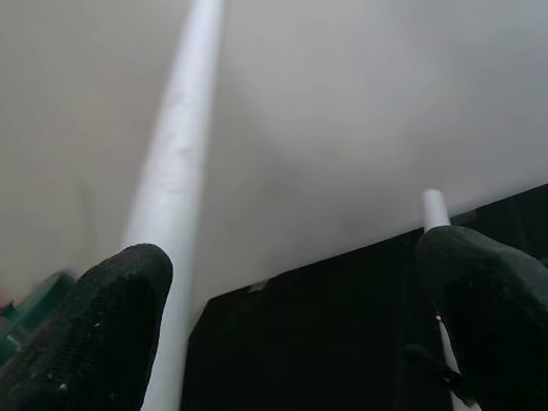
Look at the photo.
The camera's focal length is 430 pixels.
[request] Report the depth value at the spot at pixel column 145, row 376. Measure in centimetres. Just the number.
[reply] 8.2
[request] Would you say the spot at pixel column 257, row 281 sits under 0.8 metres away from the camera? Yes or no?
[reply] no
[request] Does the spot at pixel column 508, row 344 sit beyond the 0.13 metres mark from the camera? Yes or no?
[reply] no
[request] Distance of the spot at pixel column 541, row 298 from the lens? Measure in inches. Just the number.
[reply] 2.6
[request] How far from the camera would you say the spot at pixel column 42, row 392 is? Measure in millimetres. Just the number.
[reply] 56
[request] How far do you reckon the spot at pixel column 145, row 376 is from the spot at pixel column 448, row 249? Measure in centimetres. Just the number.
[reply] 6.4
